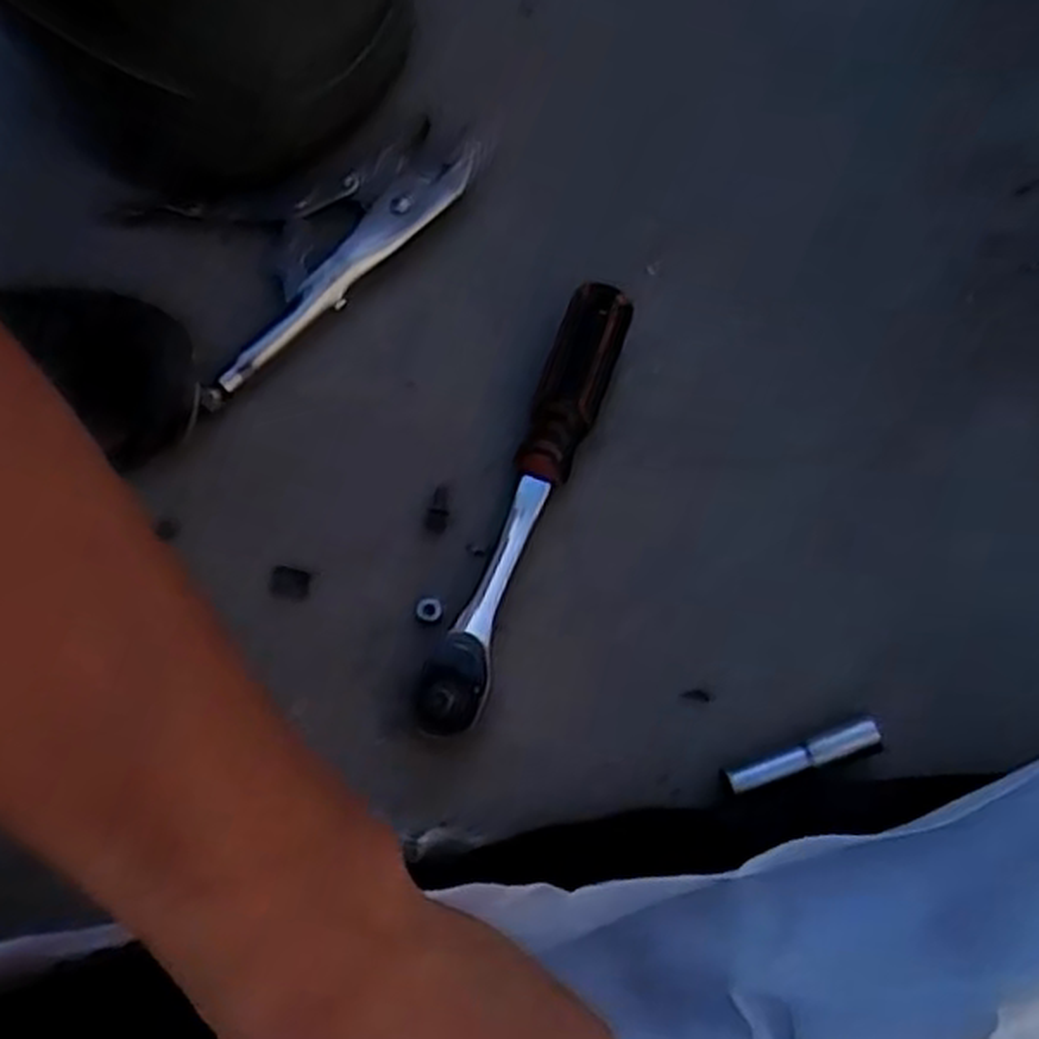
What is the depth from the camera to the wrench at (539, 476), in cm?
51.9
